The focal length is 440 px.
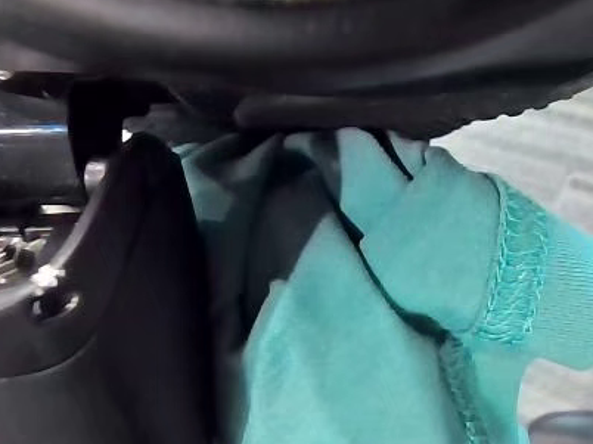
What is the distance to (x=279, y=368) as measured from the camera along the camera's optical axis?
73mm

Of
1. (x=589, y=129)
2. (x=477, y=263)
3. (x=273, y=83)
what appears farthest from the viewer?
(x=589, y=129)

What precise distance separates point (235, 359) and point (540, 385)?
51.1cm

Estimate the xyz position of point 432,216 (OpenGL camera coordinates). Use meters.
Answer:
(0.022, 0.001, -0.077)

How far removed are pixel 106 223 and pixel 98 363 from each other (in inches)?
0.68

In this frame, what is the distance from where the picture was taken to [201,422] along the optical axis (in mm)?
75

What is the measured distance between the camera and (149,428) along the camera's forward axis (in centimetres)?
6.3

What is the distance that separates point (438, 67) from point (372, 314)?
0.130 ft

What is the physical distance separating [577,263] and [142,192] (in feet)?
0.24

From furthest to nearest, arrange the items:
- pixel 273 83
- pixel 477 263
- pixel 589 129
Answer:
1. pixel 589 129
2. pixel 477 263
3. pixel 273 83

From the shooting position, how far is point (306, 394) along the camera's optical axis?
0.243 feet

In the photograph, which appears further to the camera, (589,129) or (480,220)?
(589,129)

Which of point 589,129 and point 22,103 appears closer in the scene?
point 22,103

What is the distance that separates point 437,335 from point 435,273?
0.01 meters

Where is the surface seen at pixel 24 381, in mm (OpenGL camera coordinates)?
(-32, -19, -50)

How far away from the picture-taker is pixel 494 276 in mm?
76

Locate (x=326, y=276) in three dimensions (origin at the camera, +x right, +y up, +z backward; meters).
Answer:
(0.005, -0.009, -0.075)

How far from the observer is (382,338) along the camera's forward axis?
0.247 ft

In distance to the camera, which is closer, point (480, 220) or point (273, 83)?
point (273, 83)

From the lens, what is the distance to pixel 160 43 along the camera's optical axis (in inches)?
1.89

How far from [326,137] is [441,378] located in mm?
45

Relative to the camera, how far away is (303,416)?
0.07 m

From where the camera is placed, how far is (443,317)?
0.08 metres
